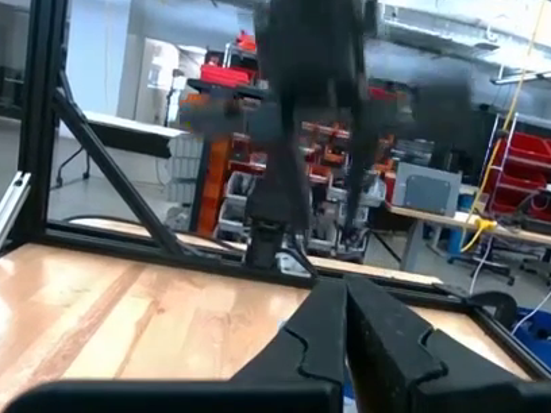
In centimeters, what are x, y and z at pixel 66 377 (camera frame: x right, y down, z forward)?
(-18.7, 15.4, 39.8)

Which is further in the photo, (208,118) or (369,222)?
(369,222)

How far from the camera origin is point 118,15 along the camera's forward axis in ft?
15.538

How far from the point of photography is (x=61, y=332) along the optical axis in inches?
18.17

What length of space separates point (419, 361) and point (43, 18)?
0.705m

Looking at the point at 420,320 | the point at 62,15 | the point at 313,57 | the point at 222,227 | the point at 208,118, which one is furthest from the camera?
the point at 222,227

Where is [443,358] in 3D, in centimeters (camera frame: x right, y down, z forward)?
(2.5, 2.2, 6.2)

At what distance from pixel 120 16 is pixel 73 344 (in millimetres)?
5007

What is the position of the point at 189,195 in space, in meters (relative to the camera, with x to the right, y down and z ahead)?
(-0.533, -0.070, 2.773)

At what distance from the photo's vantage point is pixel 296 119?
283mm

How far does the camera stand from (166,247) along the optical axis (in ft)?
2.280

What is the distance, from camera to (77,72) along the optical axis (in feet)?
15.826

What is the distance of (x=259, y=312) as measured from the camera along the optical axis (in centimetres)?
59.1

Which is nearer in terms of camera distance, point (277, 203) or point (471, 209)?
point (277, 203)

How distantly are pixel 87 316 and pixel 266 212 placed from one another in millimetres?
294

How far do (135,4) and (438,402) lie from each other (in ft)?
17.536

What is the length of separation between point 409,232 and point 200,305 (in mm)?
2249

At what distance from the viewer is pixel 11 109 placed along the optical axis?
494.7 centimetres

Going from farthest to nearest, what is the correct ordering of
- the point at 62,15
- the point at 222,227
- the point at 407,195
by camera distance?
the point at 222,227 > the point at 407,195 > the point at 62,15

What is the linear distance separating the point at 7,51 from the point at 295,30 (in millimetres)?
5661

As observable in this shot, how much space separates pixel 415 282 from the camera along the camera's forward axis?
79.2cm

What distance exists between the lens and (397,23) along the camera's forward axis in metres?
4.573

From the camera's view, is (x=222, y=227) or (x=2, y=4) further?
(x=2, y=4)
